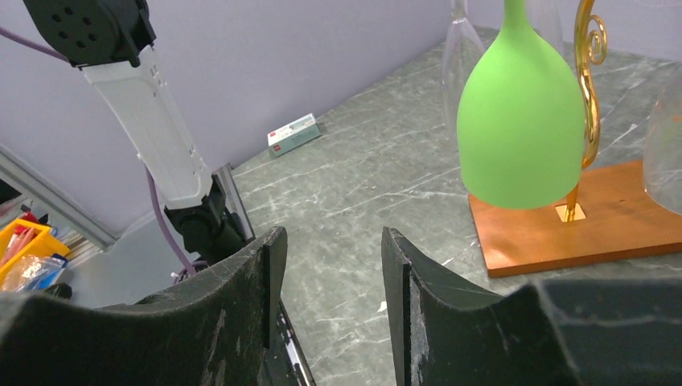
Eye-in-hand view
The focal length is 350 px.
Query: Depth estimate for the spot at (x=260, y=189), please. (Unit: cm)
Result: 69.1 cm.
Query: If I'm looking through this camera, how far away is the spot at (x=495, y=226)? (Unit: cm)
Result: 42.3 cm.
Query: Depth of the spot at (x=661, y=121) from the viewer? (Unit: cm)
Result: 20.8 cm.
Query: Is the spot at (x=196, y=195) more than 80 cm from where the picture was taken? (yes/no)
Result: No.
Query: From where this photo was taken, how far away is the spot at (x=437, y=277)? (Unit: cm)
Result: 8.7 cm.
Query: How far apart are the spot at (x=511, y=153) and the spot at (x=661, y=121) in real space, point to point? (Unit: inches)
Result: 3.6 in.
